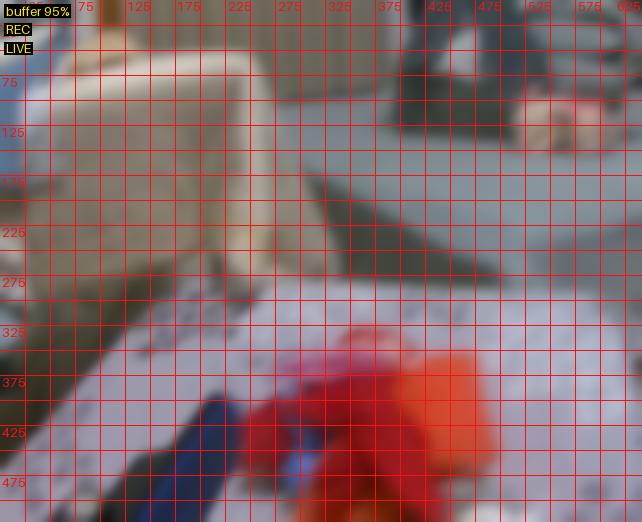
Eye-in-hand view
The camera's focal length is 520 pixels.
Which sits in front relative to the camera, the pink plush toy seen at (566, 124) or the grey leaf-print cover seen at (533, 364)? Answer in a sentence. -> The nearer one is the grey leaf-print cover.
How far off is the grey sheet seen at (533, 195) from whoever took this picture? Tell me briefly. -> Roughly 98.9 cm from the viewpoint.
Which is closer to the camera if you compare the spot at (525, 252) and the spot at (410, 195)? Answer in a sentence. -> The spot at (525, 252) is the nearer one.
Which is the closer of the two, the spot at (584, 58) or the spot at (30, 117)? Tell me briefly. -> The spot at (30, 117).
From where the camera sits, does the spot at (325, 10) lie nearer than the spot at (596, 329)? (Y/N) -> N.
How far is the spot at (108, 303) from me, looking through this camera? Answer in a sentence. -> Its depth is about 176.3 cm.
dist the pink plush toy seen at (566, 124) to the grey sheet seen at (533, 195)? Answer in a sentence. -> The distance is about 42.7 cm.
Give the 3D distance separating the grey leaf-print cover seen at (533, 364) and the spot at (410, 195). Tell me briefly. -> 65.8 cm or so.
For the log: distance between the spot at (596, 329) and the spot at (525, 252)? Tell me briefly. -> About 34.3 cm.
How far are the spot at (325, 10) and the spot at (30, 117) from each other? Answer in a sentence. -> That's roughly 239.5 cm.
